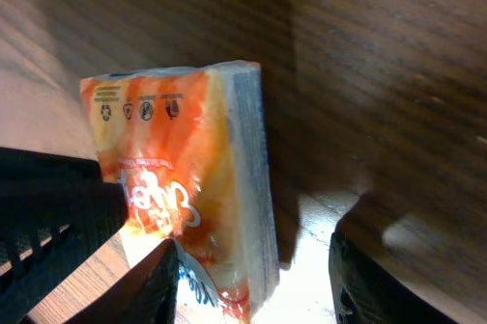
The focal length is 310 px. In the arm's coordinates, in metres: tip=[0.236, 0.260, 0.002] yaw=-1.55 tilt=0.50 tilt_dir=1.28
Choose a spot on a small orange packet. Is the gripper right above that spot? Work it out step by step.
Small orange packet: at (177, 117)
Spot straight below the gripper: (245, 264)
Error right in the picture ≈ -0.012 m
Error up in the picture ≈ 0.046 m
Picture right, in the arm's axes = (cos(yaw), sin(yaw)) = (cos(-1.55), sin(-1.55)) = (0.021, -1.000)
Picture up, in the arm's axes = (-sin(yaw), cos(yaw)) = (1.000, 0.021)
Move = error right * picture right + error up * picture up = -0.012 * (0.021, -1.000) + 0.046 * (1.000, 0.021) = (0.046, 0.013) m
Goal = tip + move = (0.236, 0.260) + (0.046, 0.013) = (0.282, 0.273) m
Length of the move = sqrt(0.046^2 + 0.013^2) = 0.048 m
Lined up (within 0.02 m)? 0.048 >= 0.02, so no
